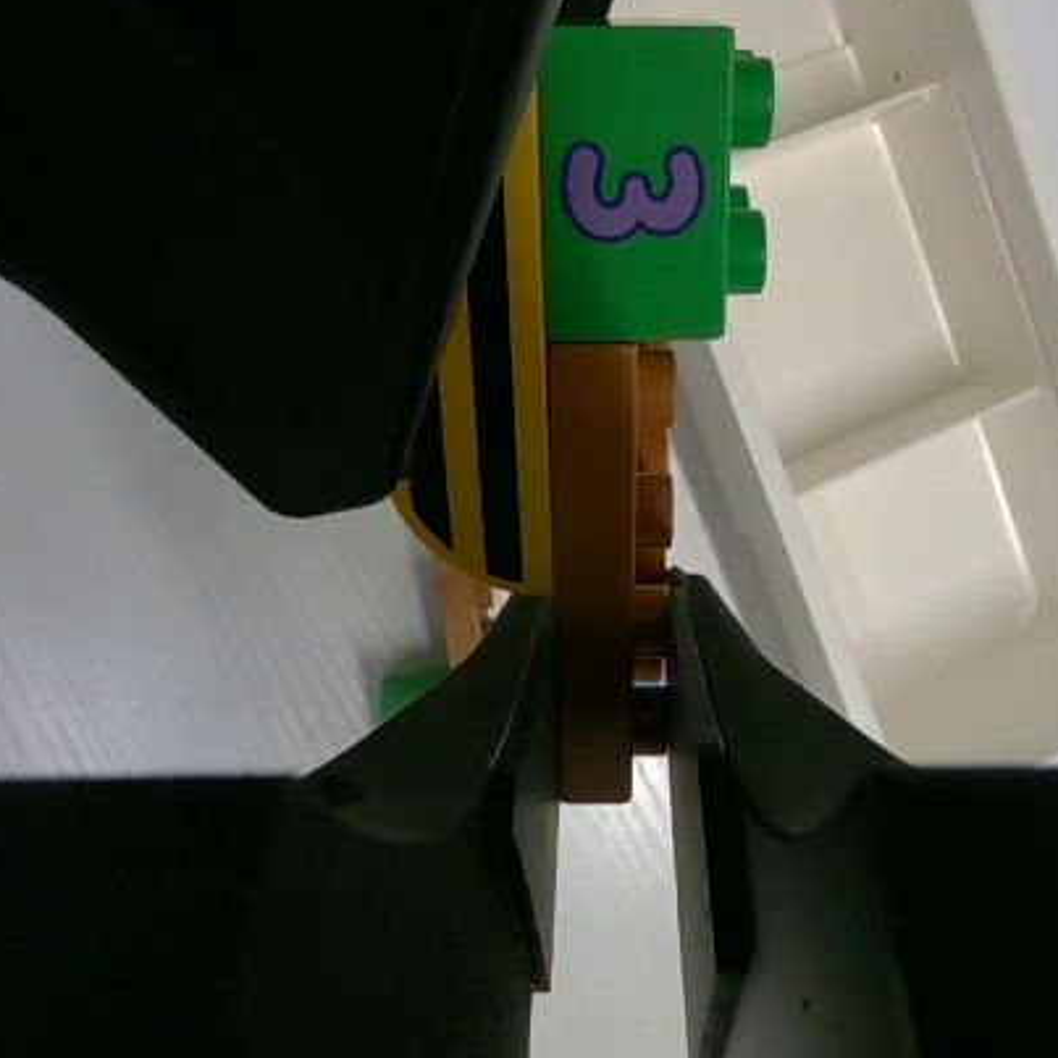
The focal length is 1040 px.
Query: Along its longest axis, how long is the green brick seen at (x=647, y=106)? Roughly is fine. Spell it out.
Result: Three centimetres
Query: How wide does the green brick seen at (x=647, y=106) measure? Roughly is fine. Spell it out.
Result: Two centimetres
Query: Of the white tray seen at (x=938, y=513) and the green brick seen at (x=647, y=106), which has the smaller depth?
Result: The green brick
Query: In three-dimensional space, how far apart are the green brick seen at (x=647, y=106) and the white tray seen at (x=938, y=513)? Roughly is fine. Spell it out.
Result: Twenty-four centimetres
